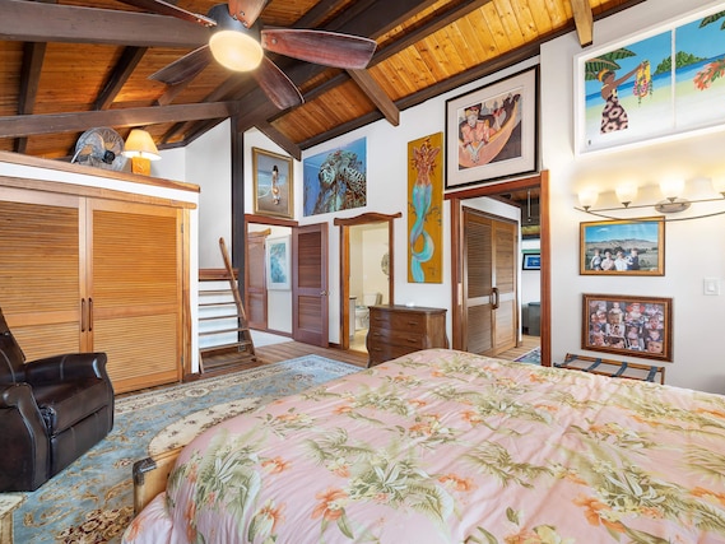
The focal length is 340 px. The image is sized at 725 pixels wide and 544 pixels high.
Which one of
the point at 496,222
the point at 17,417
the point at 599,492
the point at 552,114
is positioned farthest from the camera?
the point at 496,222

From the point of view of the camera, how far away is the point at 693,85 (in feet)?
7.89

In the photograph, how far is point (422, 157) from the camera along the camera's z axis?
4.30 meters

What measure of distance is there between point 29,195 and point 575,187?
4728mm

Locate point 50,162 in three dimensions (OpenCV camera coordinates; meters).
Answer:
(-2.72, -0.95, 3.00)

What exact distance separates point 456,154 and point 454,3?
1418 millimetres

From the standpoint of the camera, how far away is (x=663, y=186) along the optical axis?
249cm

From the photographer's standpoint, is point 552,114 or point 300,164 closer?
point 552,114

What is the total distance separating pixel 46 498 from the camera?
1.87m

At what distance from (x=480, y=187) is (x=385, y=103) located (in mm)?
1707

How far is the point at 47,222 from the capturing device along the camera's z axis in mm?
3005

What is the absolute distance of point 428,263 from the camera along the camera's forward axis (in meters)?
4.29

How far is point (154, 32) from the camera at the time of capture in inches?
114

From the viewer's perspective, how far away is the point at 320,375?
161 inches

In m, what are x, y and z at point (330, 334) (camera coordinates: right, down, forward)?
(-0.52, 1.03, 5.64)

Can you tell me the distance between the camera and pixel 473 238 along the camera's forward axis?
456 centimetres

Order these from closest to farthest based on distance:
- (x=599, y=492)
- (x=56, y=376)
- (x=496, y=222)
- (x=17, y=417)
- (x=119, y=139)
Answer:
(x=599, y=492) → (x=17, y=417) → (x=56, y=376) → (x=119, y=139) → (x=496, y=222)

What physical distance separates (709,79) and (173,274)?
496 cm

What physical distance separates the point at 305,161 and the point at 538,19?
3.94m

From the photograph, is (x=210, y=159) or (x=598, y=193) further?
(x=210, y=159)

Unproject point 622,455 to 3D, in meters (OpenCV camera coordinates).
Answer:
(0.77, 0.54, 0.99)

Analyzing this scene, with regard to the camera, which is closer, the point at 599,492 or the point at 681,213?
the point at 599,492

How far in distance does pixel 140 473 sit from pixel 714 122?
12.5 feet
